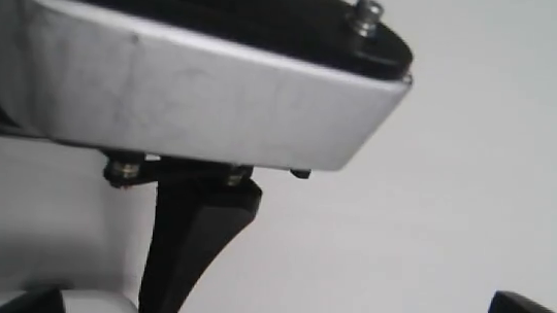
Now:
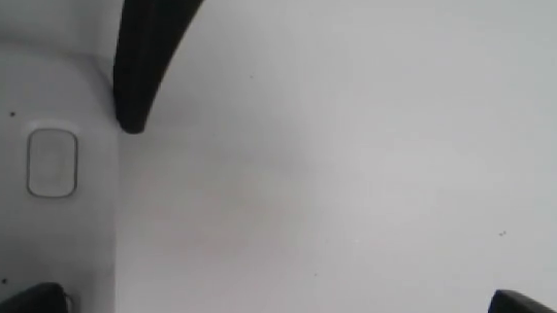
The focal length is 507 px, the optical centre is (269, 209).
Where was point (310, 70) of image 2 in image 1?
[256, 308]
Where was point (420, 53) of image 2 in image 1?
[331, 286]
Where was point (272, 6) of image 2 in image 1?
[228, 267]
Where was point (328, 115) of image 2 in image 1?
out of view
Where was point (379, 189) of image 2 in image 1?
out of view
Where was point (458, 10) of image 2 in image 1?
[356, 252]
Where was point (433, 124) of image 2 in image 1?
out of view
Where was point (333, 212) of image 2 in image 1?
out of view
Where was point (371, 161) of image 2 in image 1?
out of view
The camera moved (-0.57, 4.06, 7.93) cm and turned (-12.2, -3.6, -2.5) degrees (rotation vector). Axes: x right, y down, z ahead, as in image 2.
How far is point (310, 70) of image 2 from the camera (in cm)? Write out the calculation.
Match in image 1: (256, 308)
Lens distortion: small
Without the rotation = (256, 308) rotated by (12.2, 3.6, 2.5) degrees = (286, 199)
Disparity in y = 199 − 70 = 129 px
Pixels from centre = 199 − 209 = -10 px
Depth = (focal length × move down − pixels from centre × move ahead) ÷ disparity = (507 × 4.06 − (-10) × 7.93) ÷ 129 = (2058.42 − (-79.3)) ÷ 129 = 2137.72 ÷ 129 = 16.6 cm
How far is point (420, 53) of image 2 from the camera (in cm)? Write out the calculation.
Match in image 1: (331, 286)
Lens distortion: small
Without the rotation = (331, 286) rotated by (12.2, 3.6, 2.5) degrees = (362, 181)
Disparity in y = 181 − 53 = 128 px
Pixels from centre = 181 − 209 = -28 px
Depth = (focal length × move down − pixels from centre × move ahead) ÷ disparity = (507 × 4.06 − (-28) × 7.93) ÷ 128 = (2058.42 − (-222.04)) ÷ 128 = 2280.46 ÷ 128 = 17.8 cm
